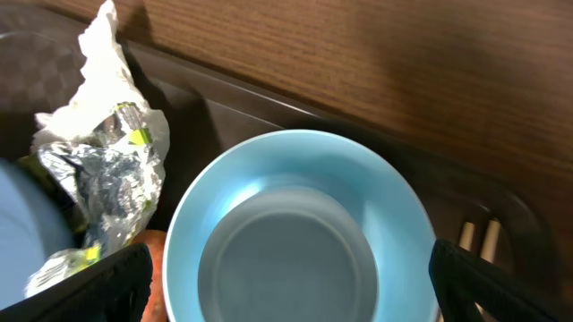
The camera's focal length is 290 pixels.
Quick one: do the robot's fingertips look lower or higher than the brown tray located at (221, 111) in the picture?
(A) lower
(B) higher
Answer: (A) lower
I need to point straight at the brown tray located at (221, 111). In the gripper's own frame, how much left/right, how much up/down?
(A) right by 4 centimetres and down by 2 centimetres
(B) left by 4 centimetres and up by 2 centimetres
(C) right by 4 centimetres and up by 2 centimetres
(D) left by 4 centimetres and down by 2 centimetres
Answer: (B) left by 4 centimetres and up by 2 centimetres
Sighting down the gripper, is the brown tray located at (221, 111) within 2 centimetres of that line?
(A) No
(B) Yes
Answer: (A) No
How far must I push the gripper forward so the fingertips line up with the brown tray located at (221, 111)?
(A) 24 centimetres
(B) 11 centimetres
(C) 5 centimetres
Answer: (B) 11 centimetres
